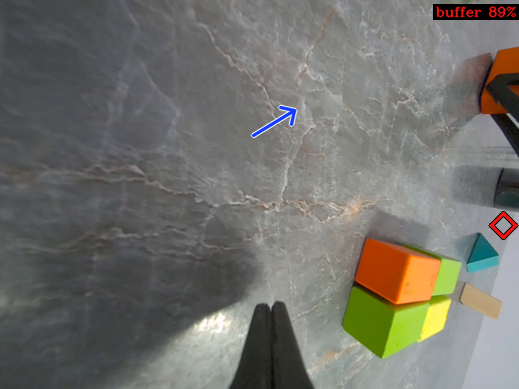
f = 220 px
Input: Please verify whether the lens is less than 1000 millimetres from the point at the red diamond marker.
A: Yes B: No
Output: A
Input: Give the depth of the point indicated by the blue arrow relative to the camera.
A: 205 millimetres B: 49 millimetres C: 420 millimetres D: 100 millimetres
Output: D
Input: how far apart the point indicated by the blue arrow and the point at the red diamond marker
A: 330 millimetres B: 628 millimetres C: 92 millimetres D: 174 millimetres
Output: B
